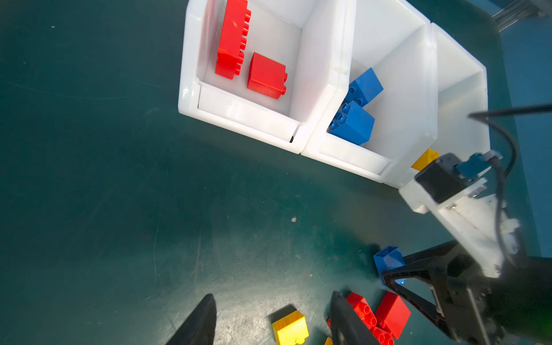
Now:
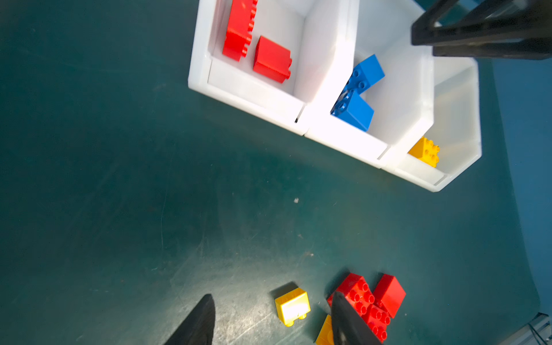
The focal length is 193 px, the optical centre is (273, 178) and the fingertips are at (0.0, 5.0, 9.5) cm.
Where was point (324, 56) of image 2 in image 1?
[319, 73]
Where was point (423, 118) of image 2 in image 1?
[426, 133]
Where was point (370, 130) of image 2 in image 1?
[370, 144]
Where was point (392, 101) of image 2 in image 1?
[393, 113]
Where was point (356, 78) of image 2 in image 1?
[352, 95]
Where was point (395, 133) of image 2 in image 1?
[397, 148]
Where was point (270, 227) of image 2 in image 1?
[266, 249]
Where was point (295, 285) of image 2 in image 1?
[293, 308]
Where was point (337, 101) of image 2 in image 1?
[336, 114]
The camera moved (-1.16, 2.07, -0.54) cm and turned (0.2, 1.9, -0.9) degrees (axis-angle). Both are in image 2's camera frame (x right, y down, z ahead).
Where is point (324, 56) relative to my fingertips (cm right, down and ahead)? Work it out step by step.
In image 1: (319, 73)
Lens distortion: small
Without the rotation = (319, 73) rotated by (-0.2, -1.9, 0.9) degrees = (314, 75)
Disparity in y = 75 − 56 = 19 px
Pixels from centre = 75 − 178 = -103 px
Depth = (focal length × move down − pixels from centre × move ahead) / disparity = (193 × 2.07 − (-103) × (-0.54)) / 19 = (399.51 − 55.62) / 19 = 343.89 / 19 = 18.1 cm
Right of the camera ≈ 4.8 cm
Down from the camera ≈ -10.8 cm
Offset = (right, down, depth) − fingertips = (4.8, -10.8, 18.1) − (0.0, 5.0, 9.5) = (4.8, -15.8, 8.6) cm
Between the fingers? no
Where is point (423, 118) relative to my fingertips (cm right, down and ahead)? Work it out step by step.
In image 1: (426, 133)
Lens distortion: small
Without the rotation = (426, 133) rotated by (-0.2, -1.9, 0.9) degrees = (416, 137)
Disparity in y = 137 − 118 = 19 px
Pixels from centre = 137 − 178 = -41 px
Depth = (focal length × move down − pixels from centre × move ahead) / disparity = (193 × 2.07 − (-41) × (-0.54)) / 19 = (399.51 − 22.14) / 19 = 377.37 / 19 = 19.9 cm
Right of the camera ≈ 15.5 cm
Down from the camera ≈ -5.9 cm
Offset = (right, down, depth) − fingertips = (15.5, -5.9, 19.9) − (0.0, 5.0, 9.5) = (15.5, -10.9, 10.4) cm
Between the fingers? no
